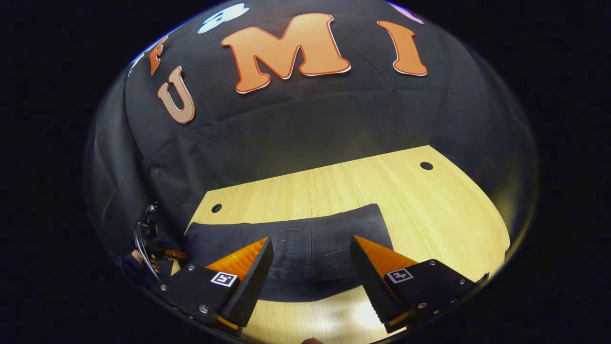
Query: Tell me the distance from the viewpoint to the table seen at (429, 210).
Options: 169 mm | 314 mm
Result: 314 mm
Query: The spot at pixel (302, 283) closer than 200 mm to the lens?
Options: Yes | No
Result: No
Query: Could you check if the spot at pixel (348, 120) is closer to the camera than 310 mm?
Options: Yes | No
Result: No
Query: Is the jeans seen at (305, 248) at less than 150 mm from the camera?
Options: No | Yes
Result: No
